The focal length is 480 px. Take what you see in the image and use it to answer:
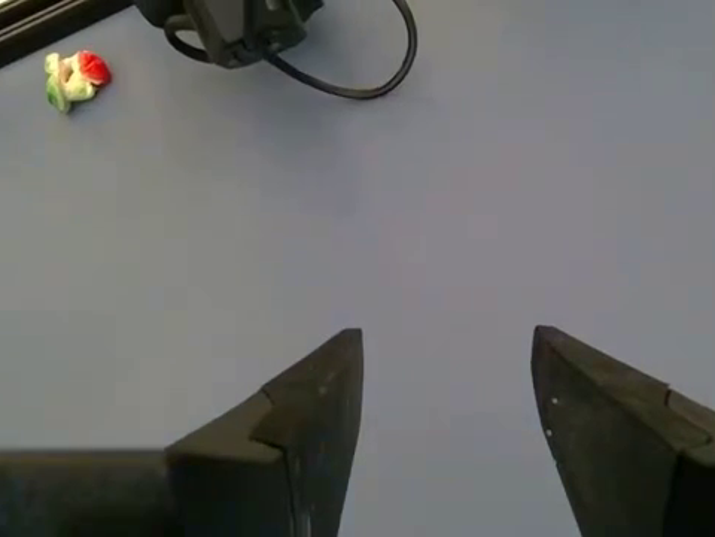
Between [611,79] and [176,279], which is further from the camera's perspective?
[176,279]

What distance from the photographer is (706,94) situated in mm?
235

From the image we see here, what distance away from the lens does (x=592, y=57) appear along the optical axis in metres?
0.282

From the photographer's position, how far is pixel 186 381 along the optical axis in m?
0.269

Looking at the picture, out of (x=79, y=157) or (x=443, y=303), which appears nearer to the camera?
(x=443, y=303)

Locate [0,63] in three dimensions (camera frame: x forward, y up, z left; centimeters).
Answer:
(49.8, 19.7, 34.0)

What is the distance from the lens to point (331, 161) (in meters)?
0.314

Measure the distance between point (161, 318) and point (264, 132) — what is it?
0.143 meters

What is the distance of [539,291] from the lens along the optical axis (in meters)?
0.223

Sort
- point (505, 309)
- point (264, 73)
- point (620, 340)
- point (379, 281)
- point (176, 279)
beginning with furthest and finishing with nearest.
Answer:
1. point (264, 73)
2. point (176, 279)
3. point (379, 281)
4. point (505, 309)
5. point (620, 340)

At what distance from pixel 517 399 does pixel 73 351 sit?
0.880 ft

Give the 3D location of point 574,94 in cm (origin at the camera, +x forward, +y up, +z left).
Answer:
(27.4, 10.2, -12.8)

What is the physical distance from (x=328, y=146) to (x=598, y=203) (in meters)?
0.171

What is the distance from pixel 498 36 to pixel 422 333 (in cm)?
21.4

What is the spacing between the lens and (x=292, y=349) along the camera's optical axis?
25.4 cm

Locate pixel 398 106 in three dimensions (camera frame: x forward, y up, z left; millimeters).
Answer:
(316, 106, -27)

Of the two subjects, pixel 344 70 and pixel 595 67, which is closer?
pixel 595 67

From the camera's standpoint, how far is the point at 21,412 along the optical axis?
0.307 m

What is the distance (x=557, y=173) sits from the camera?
9.98 inches

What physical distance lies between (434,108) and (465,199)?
0.246 feet

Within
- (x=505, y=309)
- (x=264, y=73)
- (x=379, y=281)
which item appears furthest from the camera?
(x=264, y=73)

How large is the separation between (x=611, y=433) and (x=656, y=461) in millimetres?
11

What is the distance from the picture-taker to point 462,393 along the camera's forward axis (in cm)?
21.2
